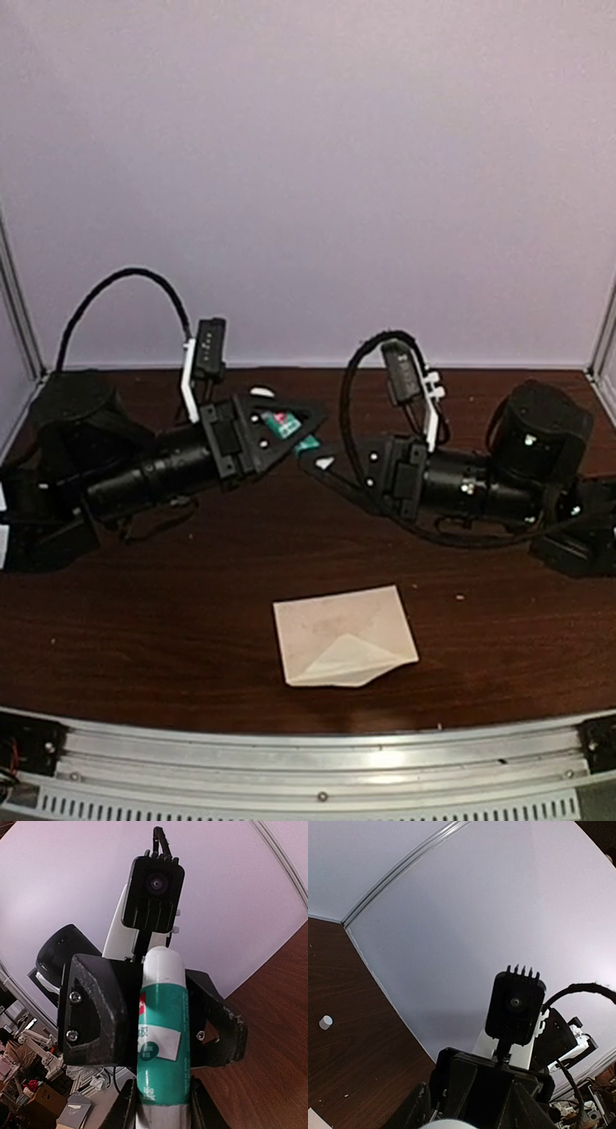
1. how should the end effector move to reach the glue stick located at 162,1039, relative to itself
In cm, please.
left: 0.0, up: 3.0, forward: 0.4
